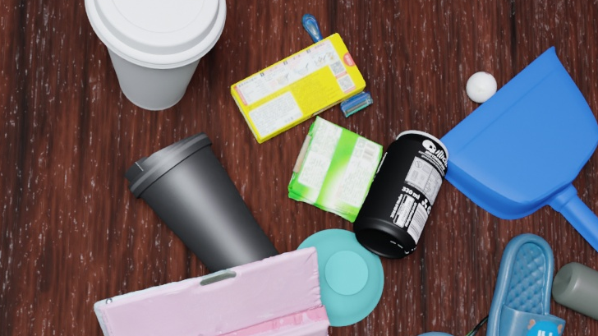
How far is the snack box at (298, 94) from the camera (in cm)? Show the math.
Edge pixels: (243, 117), (353, 60)
Real size across the view ≈ 15.3 cm
Size in pixels = √((353 − 243)² + (117 − 60)²) = 124 px
Focal length ≈ 750 px
Depth = focal length × real size ÷ size in pixels = 750 × 15.3 ÷ 124 = 92.5 cm
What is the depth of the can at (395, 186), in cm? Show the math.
Edge pixels: (430, 134), (376, 254)
Real size across the view ≈ 16.1 cm
Size in pixels = √((430 − 376)² + (254 − 134)²) = 132 px
Depth = focal length × real size ÷ size in pixels = 750 × 16.1 ÷ 132 = 91.5 cm
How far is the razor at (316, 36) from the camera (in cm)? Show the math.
Edge pixels: (311, 14), (356, 113)
Real size across the view ≈ 13.9 cm
Size in pixels = √((356 − 311)² + (113 − 14)²) = 109 px
Depth = focal length × real size ÷ size in pixels = 750 × 13.9 ÷ 109 = 95.6 cm
